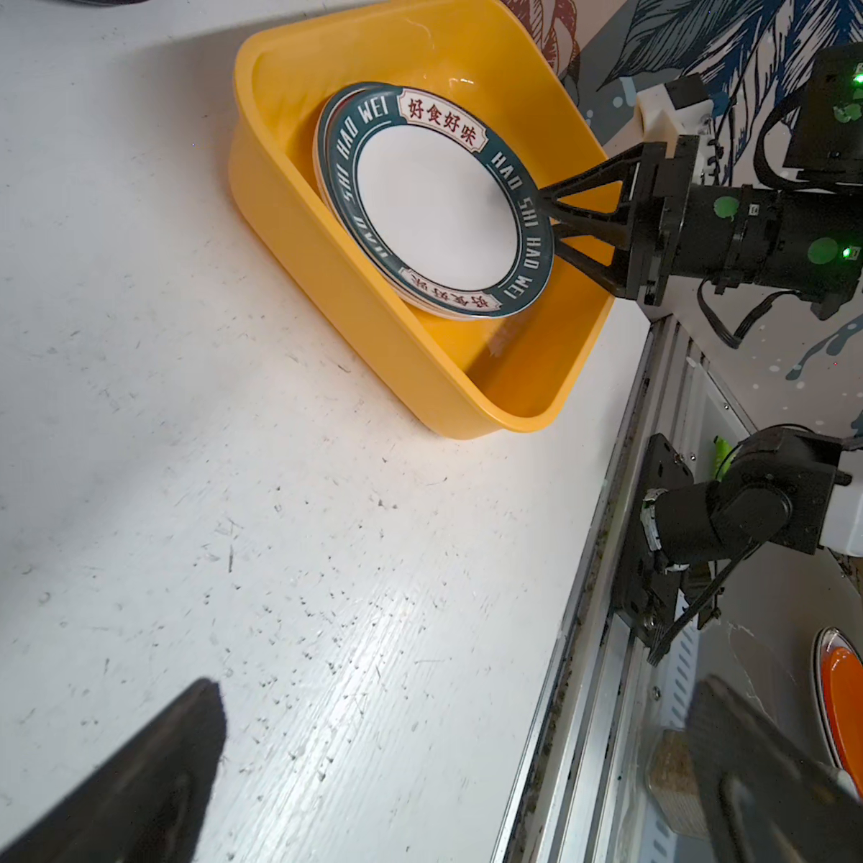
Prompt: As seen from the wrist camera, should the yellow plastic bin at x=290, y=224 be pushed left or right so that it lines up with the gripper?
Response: right

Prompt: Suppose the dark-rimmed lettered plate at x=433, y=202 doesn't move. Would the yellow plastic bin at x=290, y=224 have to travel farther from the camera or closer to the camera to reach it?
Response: farther

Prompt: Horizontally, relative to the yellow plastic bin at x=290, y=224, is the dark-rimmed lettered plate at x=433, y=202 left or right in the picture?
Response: right

